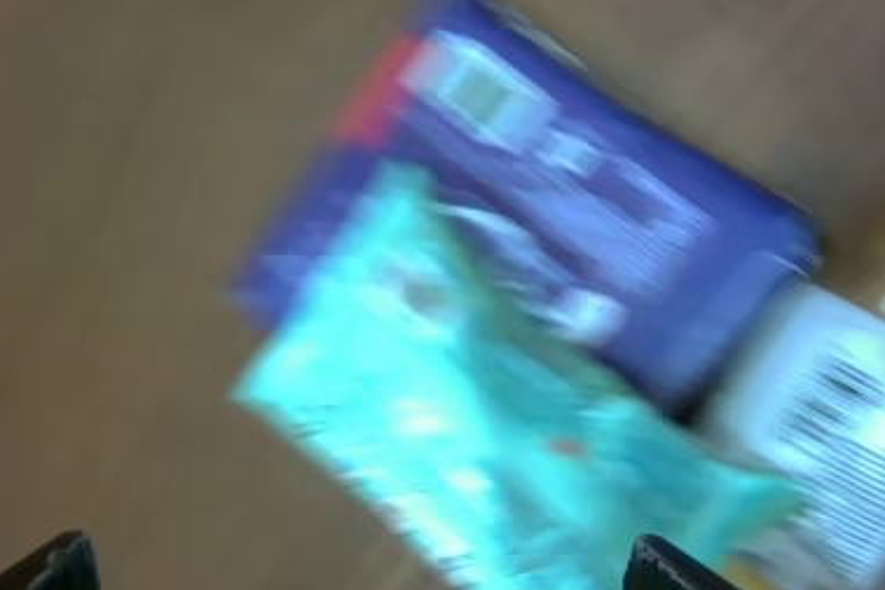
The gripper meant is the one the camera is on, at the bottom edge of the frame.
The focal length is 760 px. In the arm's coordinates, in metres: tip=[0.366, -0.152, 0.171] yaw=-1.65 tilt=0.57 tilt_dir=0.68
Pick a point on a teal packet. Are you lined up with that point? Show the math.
Teal packet: pixel (504, 455)
Going straight down, the gripper lands at: (537, 417)
Gap right in the image ≈ -0.008 m
Gap up in the image ≈ -0.011 m
Image right, in the arm's axes = (cos(yaw), sin(yaw)) = (cos(-1.65), sin(-1.65)) = (-0.079, -0.997)
Image up, in the arm's axes = (-sin(yaw), cos(yaw)) = (0.997, -0.079)
Move = gap right * image right + gap up * image up = -0.008 * (-0.079, -0.997) + (-0.011) * (0.997, -0.079) = (-0.010, 0.009) m
Target = tip + move = (0.366, -0.152) + (-0.010, 0.009) = (0.356, -0.143) m
Length of the move = sqrt((-0.010)^2 + 0.009^2) = 0.013 m
Lined up (within 0.02 m)? 0.013 < 0.02, so yes
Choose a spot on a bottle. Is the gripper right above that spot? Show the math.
Bottle: pixel (853, 431)
Going straight down, the gripper lands at: (537, 417)
Gap right in the image ≈ 0.075 m
Gap up in the image ≈ 0.000 m
Image right, in the arm's axes = (cos(yaw), sin(yaw)) = (cos(-1.65), sin(-1.65)) = (-0.079, -0.997)
Image up, in the arm's axes = (-sin(yaw), cos(yaw)) = (0.997, -0.079)
Move = gap right * image right + gap up * image up = 0.075 * (-0.079, -0.997) + 0.000 * (0.997, -0.079) = (-0.006, -0.075) m
Target = tip + move = (0.366, -0.152) + (-0.006, -0.075) = (0.360, -0.227) m
Length of the move = sqrt((-0.006)^2 + (-0.075)^2) = 0.075 m
Lined up (within 0.02 m)? 0.075 >= 0.02, so no
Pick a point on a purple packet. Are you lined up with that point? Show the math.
Purple packet: pixel (598, 186)
Going straight down, the gripper lands at: (537, 417)
Gap right in the image ≈ 0.014 m
Gap up in the image ≈ 0.062 m
Image right, in the arm's axes = (cos(yaw), sin(yaw)) = (cos(-1.65), sin(-1.65)) = (-0.079, -0.997)
Image up, in the arm's axes = (-sin(yaw), cos(yaw)) = (0.997, -0.079)
Move = gap right * image right + gap up * image up = 0.014 * (-0.079, -0.997) + 0.062 * (0.997, -0.079) = (0.061, -0.019) m
Target = tip + move = (0.366, -0.152) + (0.061, -0.019) = (0.427, -0.171) m
Length of the move = sqrt(0.061^2 + (-0.019)^2) = 0.064 m
Lined up (within 0.02 m)? 0.064 >= 0.02, so no
